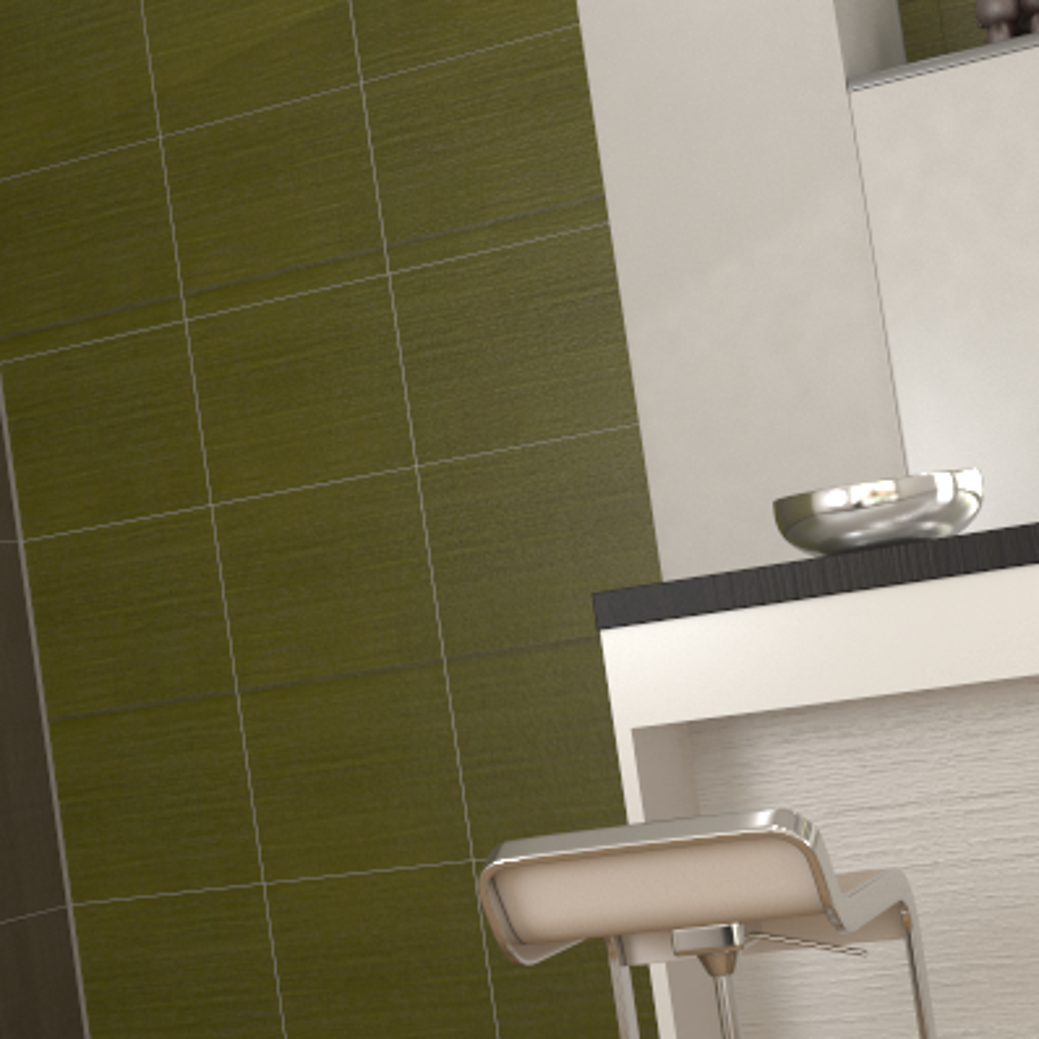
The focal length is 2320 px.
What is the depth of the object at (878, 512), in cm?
343.5
